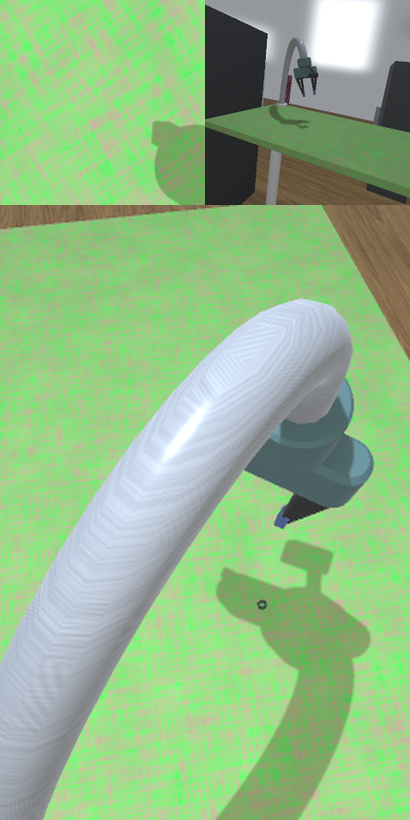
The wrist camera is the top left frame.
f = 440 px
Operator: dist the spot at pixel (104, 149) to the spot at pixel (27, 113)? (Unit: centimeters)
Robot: About 5.4 centimeters, straight-line.
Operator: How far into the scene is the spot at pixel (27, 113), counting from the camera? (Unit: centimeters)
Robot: That's 27.7 centimeters.
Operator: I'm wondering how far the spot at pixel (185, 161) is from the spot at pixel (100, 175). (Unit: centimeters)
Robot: Roughly 5.2 centimeters.
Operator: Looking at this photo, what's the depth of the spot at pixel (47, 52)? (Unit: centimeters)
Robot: Looks like 27.1 centimeters.
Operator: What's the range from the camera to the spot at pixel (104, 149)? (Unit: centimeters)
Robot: Approximately 26.3 centimeters.
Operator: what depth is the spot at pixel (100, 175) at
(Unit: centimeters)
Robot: The spot at pixel (100, 175) sits about 26.5 centimeters away.
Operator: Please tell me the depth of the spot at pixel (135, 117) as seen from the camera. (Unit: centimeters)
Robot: That's 25.7 centimeters.
